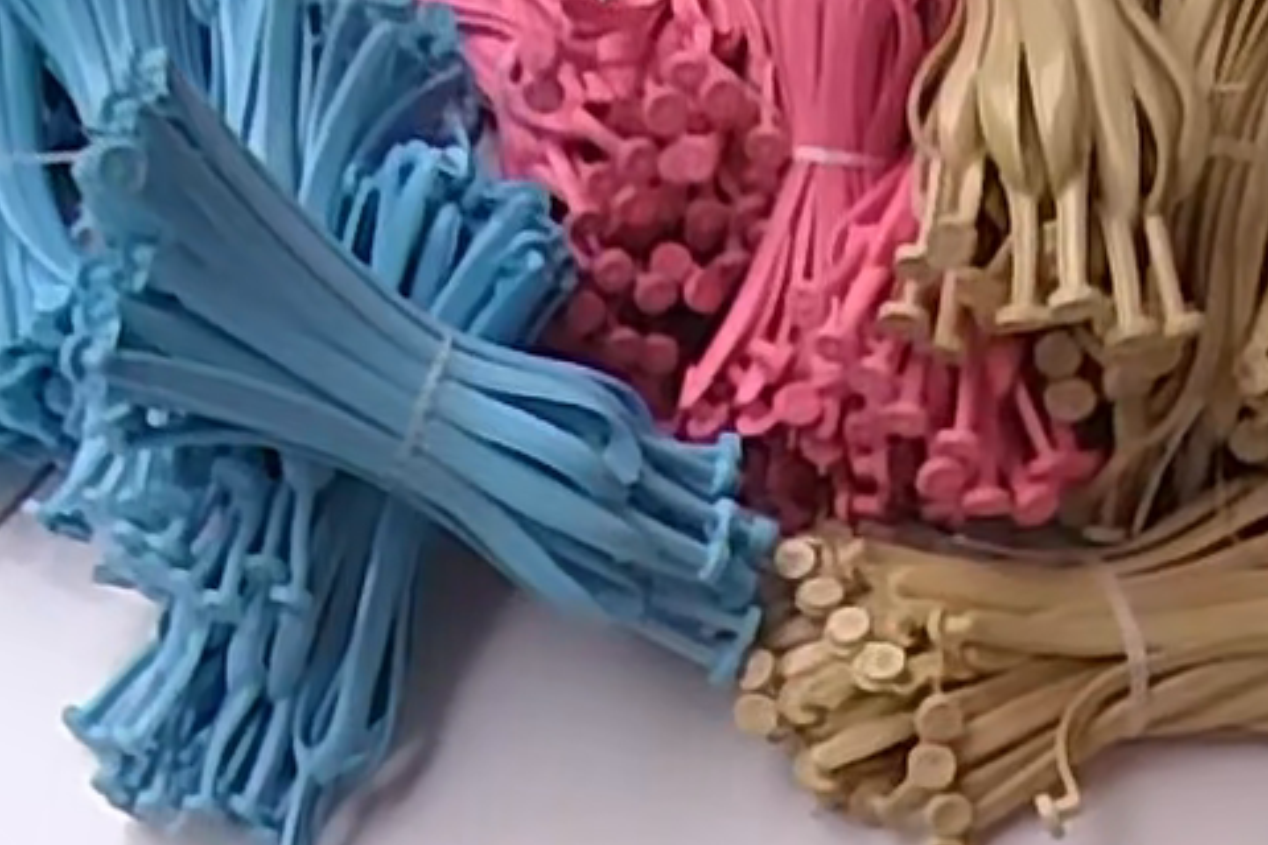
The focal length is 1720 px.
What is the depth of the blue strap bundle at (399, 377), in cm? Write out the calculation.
Opposite edges: (76, 175), (757, 632)
Real span ≈ 22.4 cm
Span in pixels = √((757 − 76)² + (632 − 175)²) = 820 px
Distance = focal length × real span ÷ span in pixels = 1720 × 22.4 ÷ 820 = 47.0 cm
